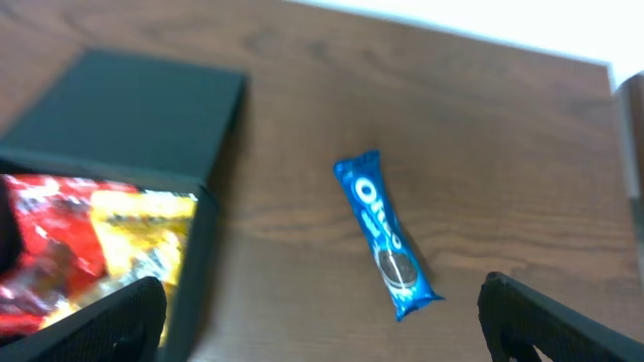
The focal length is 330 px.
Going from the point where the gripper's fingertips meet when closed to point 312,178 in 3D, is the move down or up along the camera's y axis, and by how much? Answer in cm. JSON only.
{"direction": "up", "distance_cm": 3.6}

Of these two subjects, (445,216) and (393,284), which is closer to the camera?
(393,284)

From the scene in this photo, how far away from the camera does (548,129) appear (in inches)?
17.73

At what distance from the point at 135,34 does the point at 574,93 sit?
0.620 m

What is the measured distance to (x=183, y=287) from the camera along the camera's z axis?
0.971ft

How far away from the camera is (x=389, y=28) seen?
47.3 centimetres

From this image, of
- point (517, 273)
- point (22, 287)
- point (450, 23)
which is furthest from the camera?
point (450, 23)

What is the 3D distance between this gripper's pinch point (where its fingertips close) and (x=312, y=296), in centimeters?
28.3

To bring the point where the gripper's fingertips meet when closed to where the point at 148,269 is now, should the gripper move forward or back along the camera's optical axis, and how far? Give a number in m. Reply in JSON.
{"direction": "forward", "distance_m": 0.211}

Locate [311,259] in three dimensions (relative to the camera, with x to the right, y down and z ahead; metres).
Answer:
(-0.009, 0.092, 0.372)

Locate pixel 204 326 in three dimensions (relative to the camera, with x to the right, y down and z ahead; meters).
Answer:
(-0.121, 0.155, 0.343)

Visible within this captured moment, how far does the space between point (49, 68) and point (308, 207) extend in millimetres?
366

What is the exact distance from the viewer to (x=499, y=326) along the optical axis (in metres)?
0.082

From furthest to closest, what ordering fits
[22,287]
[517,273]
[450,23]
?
[450,23] > [517,273] > [22,287]

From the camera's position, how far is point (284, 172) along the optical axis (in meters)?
0.397

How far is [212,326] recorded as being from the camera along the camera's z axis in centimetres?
34.4

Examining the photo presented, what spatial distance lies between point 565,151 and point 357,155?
11.42 inches

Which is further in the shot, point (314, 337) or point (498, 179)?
point (498, 179)

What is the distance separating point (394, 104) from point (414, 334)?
11.19 inches

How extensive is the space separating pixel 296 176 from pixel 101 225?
0.210 m

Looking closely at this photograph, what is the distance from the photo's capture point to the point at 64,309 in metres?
0.297

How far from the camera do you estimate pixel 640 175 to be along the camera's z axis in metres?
0.443

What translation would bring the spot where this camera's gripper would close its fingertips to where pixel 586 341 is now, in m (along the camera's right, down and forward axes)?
(0.049, -0.005, -0.036)

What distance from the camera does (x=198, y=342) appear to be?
33.9cm

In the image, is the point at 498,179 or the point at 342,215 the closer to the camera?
the point at 342,215

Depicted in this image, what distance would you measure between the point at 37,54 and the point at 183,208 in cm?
28.9

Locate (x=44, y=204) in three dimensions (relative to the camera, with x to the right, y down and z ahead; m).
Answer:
(-0.269, 0.025, 0.317)
